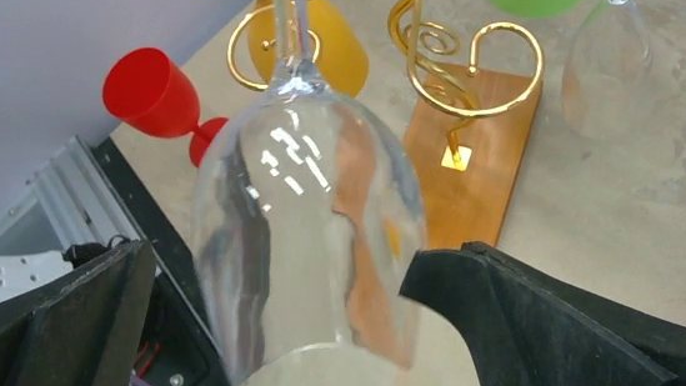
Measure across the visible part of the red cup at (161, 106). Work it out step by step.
Physical span ≈ 10.5 cm
Endpoints: (117, 62), (187, 133)
Apparent span = sqrt((187 - 117)^2 + (133 - 62)^2) = 100 px
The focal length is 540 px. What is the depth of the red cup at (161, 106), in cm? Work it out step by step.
Depth = focal length * physical span / apparent span = 540 * 10.5 / 100 = 56.7 cm
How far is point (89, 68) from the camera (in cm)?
71.8
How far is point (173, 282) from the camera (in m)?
0.624
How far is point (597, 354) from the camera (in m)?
0.075
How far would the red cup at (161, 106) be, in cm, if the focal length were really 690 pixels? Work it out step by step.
Depth = focal length * physical span / apparent span = 690 * 10.5 / 100 = 72.5 cm
